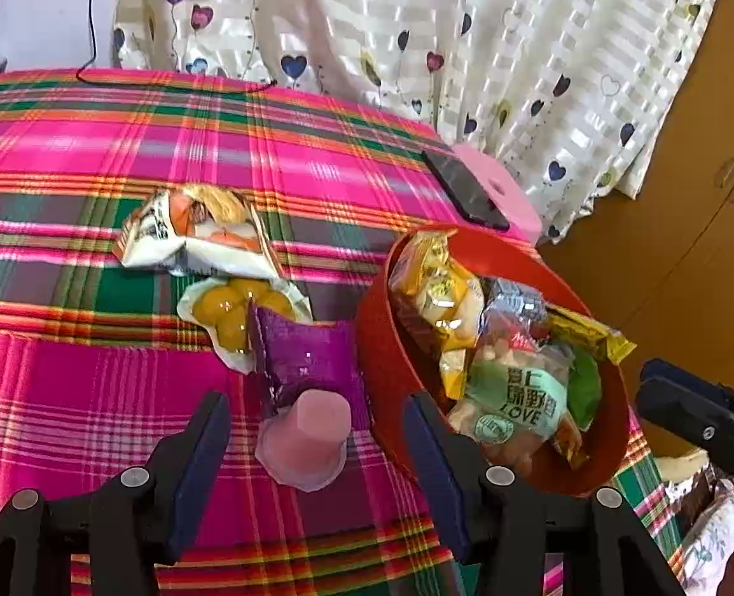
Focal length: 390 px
What distance separates the surface at (128, 110) from the camera?
34 cm.
How far into the scene is the surface at (430, 273), counting from the camera?
20 cm.
Find the depth of the surface at (224, 171).
32 cm.
Is it the surface at (114, 498) or the surface at (92, 119) that's closer to the camera?
The surface at (114, 498).
I need the actual distance from the surface at (92, 119) to the surface at (467, 574), not the on-screen one.
50 cm.
